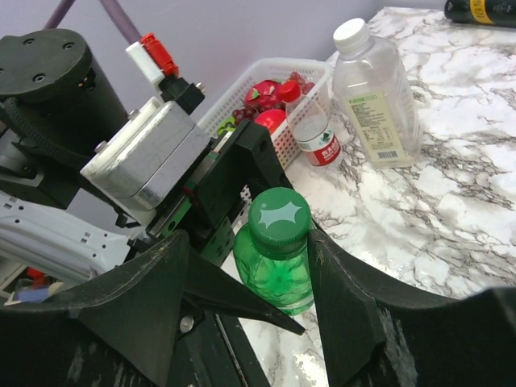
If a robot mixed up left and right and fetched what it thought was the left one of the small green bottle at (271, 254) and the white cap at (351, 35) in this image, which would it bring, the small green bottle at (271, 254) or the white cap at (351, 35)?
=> the white cap
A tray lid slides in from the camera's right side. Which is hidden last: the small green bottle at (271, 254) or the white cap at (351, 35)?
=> the small green bottle
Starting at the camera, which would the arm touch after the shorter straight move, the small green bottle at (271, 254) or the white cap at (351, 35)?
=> the small green bottle
